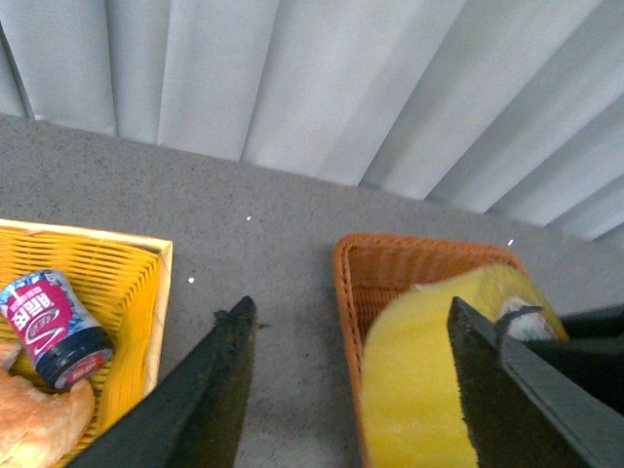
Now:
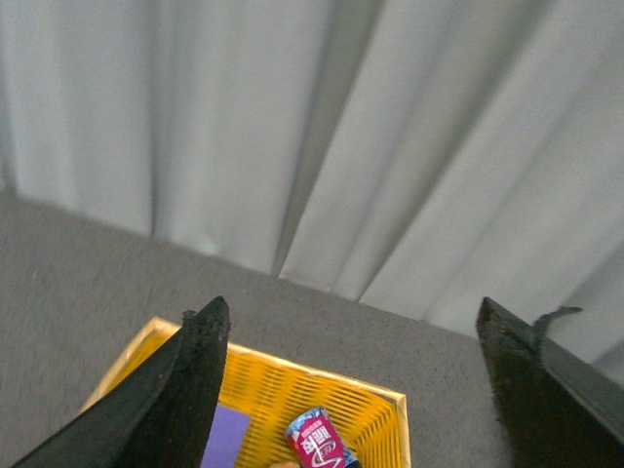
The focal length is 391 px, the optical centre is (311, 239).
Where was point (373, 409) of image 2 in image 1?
[136, 264]
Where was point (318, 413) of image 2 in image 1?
[37, 279]
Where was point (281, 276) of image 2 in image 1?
[37, 117]
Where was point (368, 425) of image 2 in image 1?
[133, 284]
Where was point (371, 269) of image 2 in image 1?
[152, 95]
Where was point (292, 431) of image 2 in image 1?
[0, 306]
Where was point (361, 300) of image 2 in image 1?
[159, 142]
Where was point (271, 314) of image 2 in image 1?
[16, 166]
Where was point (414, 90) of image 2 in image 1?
out of view
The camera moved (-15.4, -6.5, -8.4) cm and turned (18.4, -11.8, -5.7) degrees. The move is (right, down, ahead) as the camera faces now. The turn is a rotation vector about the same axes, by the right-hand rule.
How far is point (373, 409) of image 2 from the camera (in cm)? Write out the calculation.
In image 1: (136, 264)
Lens distortion: small
Corrected for the turn = (136, 264) rotated by (-18.4, 11.8, 5.7) degrees = (210, 377)
Disparity in x = 210 - 373 = -163 px
Pixels from centre = 210 - 311 = -101 px
Depth = (focal length · move right - pixels from centre · move ahead) / disparity = (391 · (-15.4) - (-101) · (-8.4)) / (-163) = (-6021.4 - 848.4) / (-163) = -6869.8 / (-163) = 42.1 cm
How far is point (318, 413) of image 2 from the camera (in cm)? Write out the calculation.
In image 1: (37, 279)
Lens distortion: small
Corrected for the turn = (37, 279) rotated by (-18.4, 11.8, 5.7) degrees = (120, 379)
Disparity in x = 120 - 318 = -198 px
Pixels from centre = 120 - 311 = -191 px
Depth = (focal length · move right - pixels from centre · move ahead) / disparity = (391 · (-15.4) - (-191) · (-8.4)) / (-198) = (-6021.4 - 1604.4) / (-198) = -7625.8 / (-198) = 38.5 cm
